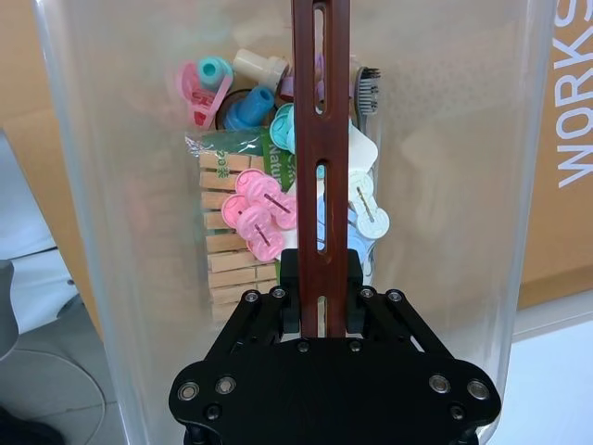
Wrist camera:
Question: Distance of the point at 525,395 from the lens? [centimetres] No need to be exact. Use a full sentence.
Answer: The point at 525,395 is at a depth of 38cm.

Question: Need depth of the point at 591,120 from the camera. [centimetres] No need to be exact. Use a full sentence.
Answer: The point at 591,120 sits 34cm from the camera.

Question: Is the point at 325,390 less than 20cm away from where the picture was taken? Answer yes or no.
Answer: yes

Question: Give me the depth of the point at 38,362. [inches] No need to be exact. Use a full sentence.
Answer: The camera is separated from the point at 38,362 by 35in.

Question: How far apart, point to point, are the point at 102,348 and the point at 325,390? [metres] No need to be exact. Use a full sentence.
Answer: The point at 325,390 lies at a distance from the point at 102,348 of about 0.97m.

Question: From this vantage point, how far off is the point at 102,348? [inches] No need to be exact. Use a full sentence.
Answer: From where the picture was taken, the point at 102,348 is about 35in away.

